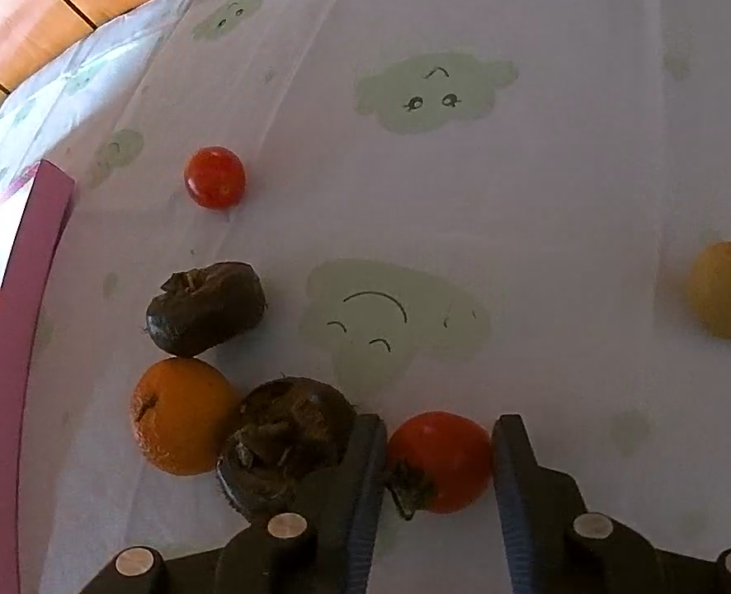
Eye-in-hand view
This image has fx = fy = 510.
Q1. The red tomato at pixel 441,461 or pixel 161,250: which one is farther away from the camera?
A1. pixel 161,250

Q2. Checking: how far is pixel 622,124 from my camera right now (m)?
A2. approx. 0.146 m

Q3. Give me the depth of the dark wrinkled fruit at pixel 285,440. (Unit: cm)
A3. approx. 13.2 cm

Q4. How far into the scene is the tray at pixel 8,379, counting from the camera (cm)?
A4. approx. 23.1 cm

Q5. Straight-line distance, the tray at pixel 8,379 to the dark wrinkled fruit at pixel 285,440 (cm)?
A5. approx. 20.6 cm

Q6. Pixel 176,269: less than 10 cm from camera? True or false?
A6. false

